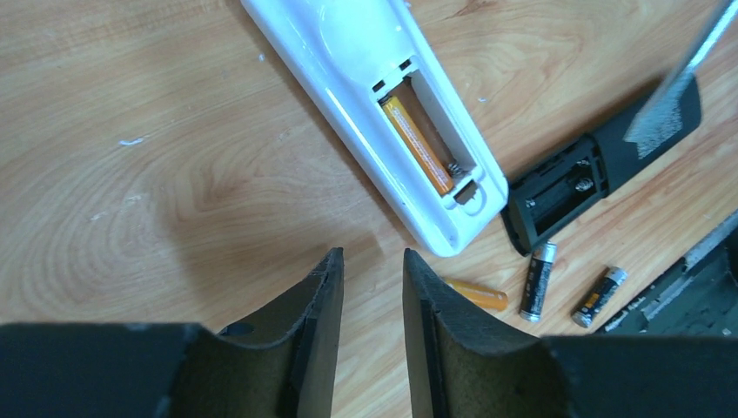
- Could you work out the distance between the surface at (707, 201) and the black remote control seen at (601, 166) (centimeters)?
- 13.9 cm.
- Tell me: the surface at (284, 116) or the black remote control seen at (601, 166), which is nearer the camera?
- The surface at (284, 116).
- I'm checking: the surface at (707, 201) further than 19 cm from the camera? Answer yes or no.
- Yes.
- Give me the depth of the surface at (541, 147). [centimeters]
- 19.4 cm.
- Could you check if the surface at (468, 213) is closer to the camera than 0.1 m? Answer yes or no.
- No.
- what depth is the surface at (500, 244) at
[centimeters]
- 19.1 cm.
